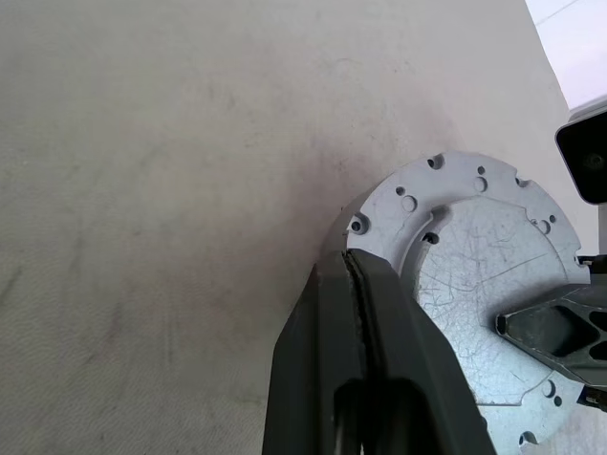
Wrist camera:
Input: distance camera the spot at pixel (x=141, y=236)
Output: 0.109 m
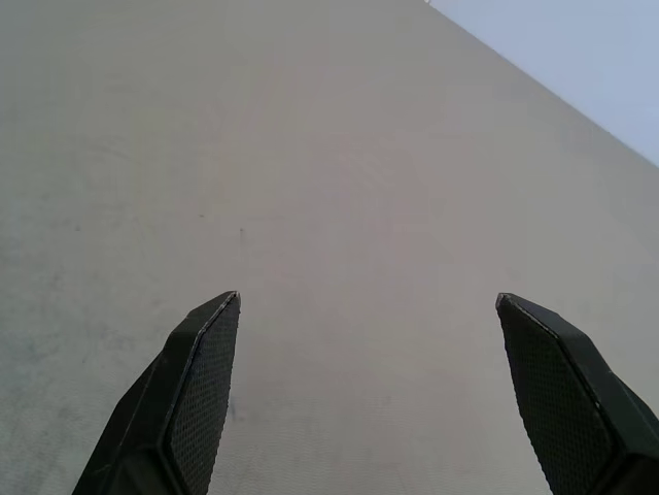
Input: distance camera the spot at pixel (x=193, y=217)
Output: 0.194 m
